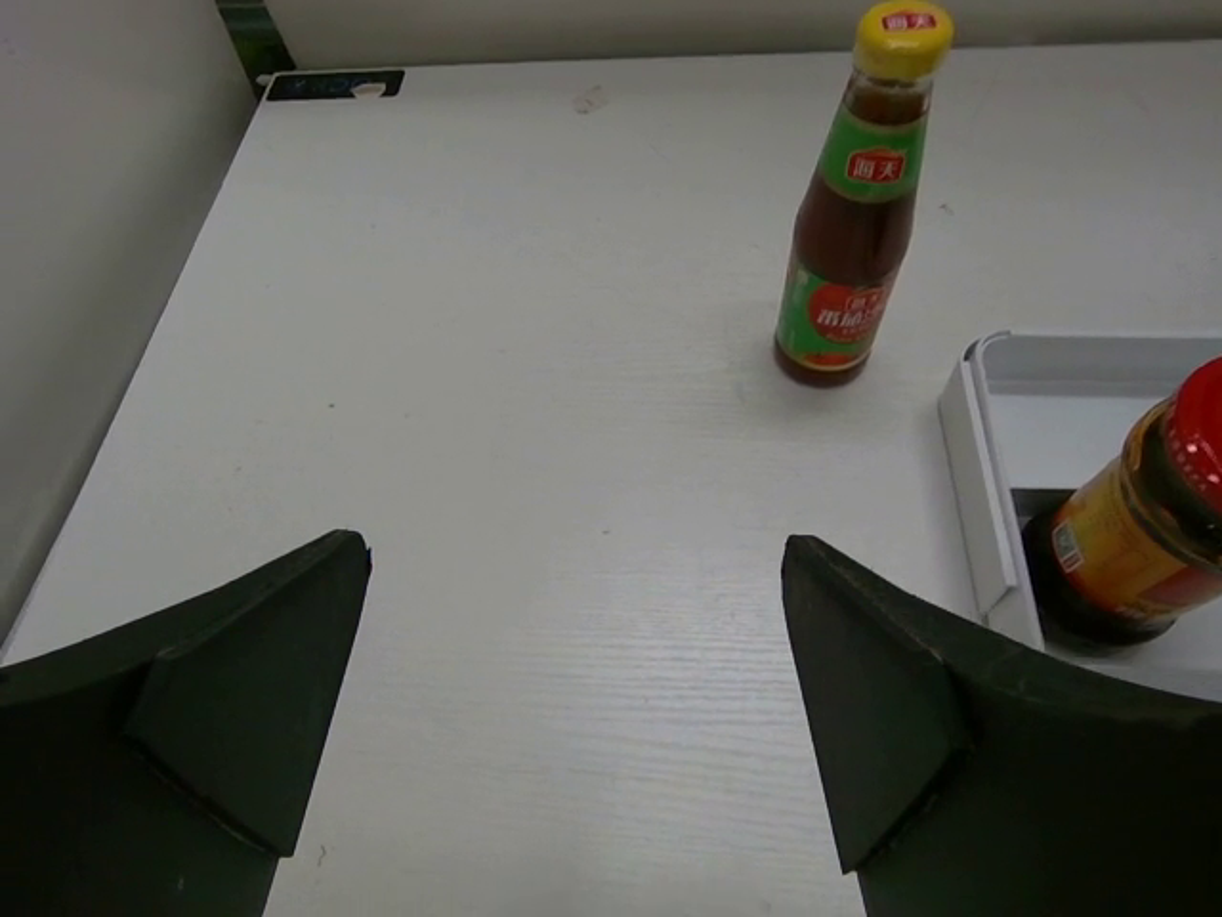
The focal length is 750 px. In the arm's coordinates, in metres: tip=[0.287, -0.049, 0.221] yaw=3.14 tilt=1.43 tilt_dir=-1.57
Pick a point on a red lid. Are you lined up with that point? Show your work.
Red lid: pixel (1194, 421)
Going straight down, the gripper lands at: (609, 754)
Offset right in the picture ≈ 0.187 m
Offset up in the picture ≈ 0.068 m
Picture right, in the arm's axes = (cos(yaw), sin(yaw)) = (cos(3.14), sin(3.14)) = (-1.000, 0.002)
Picture up, in the arm's axes = (-sin(yaw), cos(yaw)) = (-0.002, -1.000)
Move = offset right × picture right + offset up × picture up = 0.187 × (-1.000, 0.002) + 0.068 × (-0.002, -1.000) = (-0.187, -0.068) m
Target = tip + move = (0.287, -0.049) + (-0.187, -0.068) = (0.100, -0.117) m
Distance to move = √((-0.187)² + (-0.068)²) = 0.199 m
Lined up (within 0.02 m)? 0.199 ≥ 0.02, so no
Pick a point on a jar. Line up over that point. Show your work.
Jar: pixel (1127, 554)
Going straight down, the gripper lands at: (609, 754)
Offset right in the picture ≈ 0.191 m
Offset up in the picture ≈ 0.049 m
Picture right, in the arm's axes = (cos(yaw), sin(yaw)) = (cos(3.14), sin(3.14)) = (-1.000, 0.002)
Picture up, in the arm's axes = (-sin(yaw), cos(yaw)) = (-0.002, -1.000)
Move = offset right × picture right + offset up × picture up = 0.191 × (-1.000, 0.002) + 0.049 × (-0.002, -1.000) = (-0.191, -0.049) m
Target = tip + move = (0.287, -0.049) + (-0.191, -0.049) = (0.096, -0.098) m
Distance to move = √((-0.191)² + (-0.049)²) = 0.197 m
Already lined up (within 0.02 m)? 0.197 ≥ 0.02, so no
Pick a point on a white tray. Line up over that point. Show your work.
White tray: pixel (1037, 409)
Going straight down, the gripper lands at: (609, 754)
Offset right in the picture ≈ 0.225 m
Offset up in the picture ≈ 0.163 m
Picture right, in the arm's axes = (cos(yaw), sin(yaw)) = (cos(3.14), sin(3.14)) = (-1.000, 0.002)
Picture up, in the arm's axes = (-sin(yaw), cos(yaw)) = (-0.002, -1.000)
Move = offset right × picture right + offset up × picture up = 0.225 × (-1.000, 0.002) + 0.163 × (-0.002, -1.000) = (-0.225, -0.163) m
Target = tip + move = (0.287, -0.049) + (-0.225, -0.163) = (0.062, -0.212) m
Distance to move = √((-0.225)² + (-0.163)²) = 0.278 m
Already lined up (within 0.02 m)? 0.278 ≥ 0.02, so no
